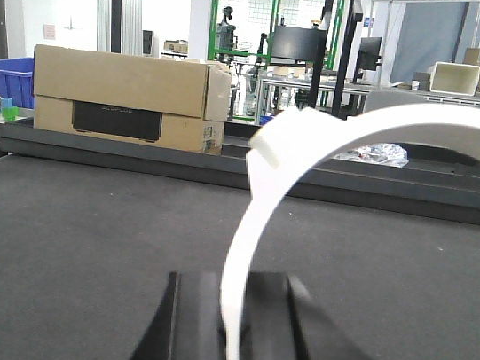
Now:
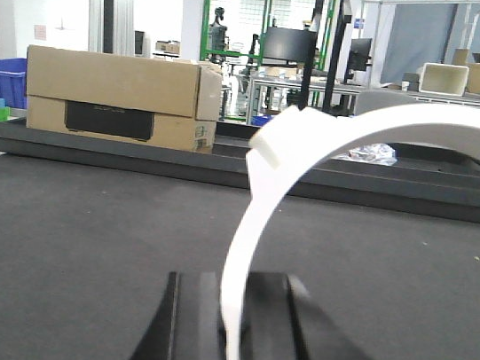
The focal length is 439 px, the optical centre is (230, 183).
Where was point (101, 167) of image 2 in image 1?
[108, 168]
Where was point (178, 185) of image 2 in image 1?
[186, 187]
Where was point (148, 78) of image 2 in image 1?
[156, 78]
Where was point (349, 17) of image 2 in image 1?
[359, 15]
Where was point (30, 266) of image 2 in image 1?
[35, 270]
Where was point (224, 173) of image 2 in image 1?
[233, 174]
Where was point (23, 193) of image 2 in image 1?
[30, 195]
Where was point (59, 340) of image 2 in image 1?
[64, 349]
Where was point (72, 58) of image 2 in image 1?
[79, 58]
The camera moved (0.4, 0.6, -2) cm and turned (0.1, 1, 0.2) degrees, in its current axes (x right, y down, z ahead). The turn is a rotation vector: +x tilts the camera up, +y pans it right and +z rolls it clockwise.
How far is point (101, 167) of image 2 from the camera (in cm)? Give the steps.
In image 1: (108, 168)
Lens distortion: small
With the camera's turn undone = (108, 168) rotated by (-0.1, -1, -0.2) degrees = (100, 169)
Parallax in y = 169 − 167 = 2 px, too small to triangulate
Estimated depth ≈ 117.7 cm
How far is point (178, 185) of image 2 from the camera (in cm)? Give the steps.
In image 1: (186, 187)
Lens distortion: small
With the camera's turn undone = (186, 187) rotated by (-0.1, -1, -0.2) degrees = (178, 188)
Parallax in y = 188 − 185 = 3 px, too small to triangulate
Estimated depth ≈ 109.1 cm
